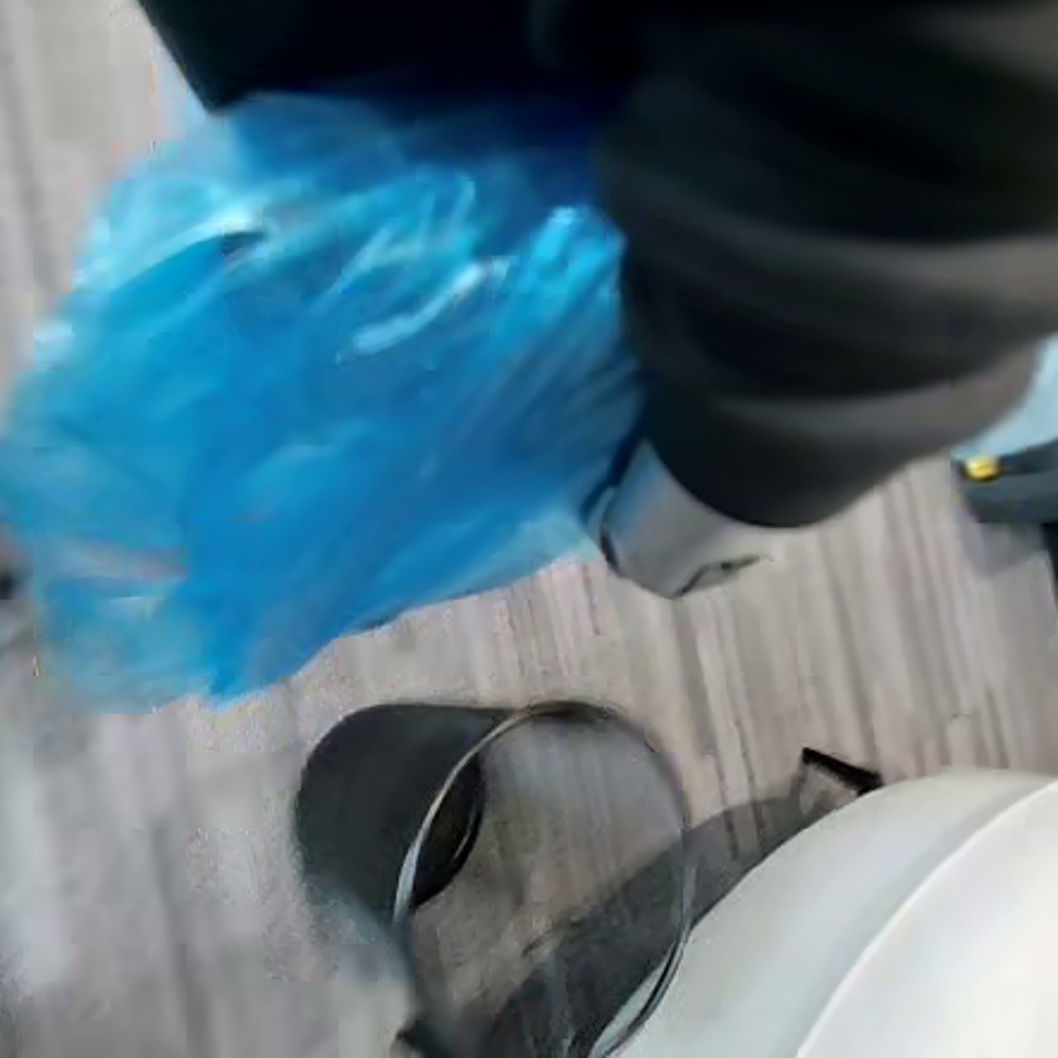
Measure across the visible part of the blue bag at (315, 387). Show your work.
Actual size: about 7.3 cm
Edges: (204, 124), (409, 607)
Size in pixels = sqrt((409 - 204)^2 + (607 - 124)^2) = 525 px
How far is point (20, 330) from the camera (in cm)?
50.1
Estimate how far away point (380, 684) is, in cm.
65.9
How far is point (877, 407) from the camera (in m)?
0.062
